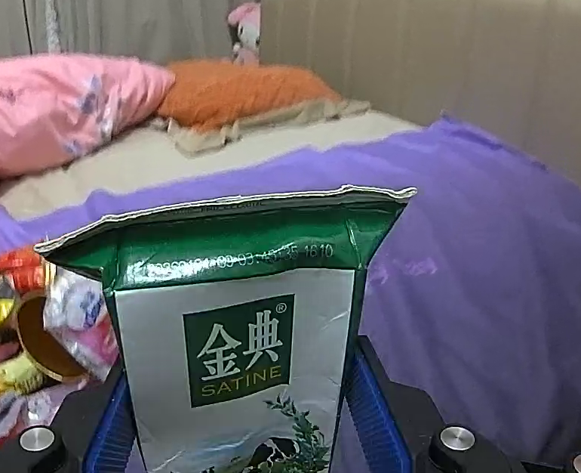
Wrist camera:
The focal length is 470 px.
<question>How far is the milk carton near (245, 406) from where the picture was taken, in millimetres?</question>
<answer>105 mm</answer>
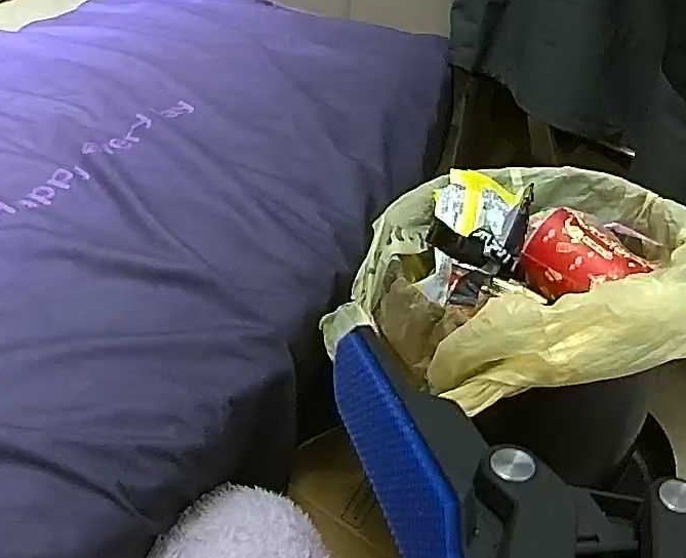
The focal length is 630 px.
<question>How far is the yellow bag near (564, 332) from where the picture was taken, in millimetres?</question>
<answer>309 mm</answer>
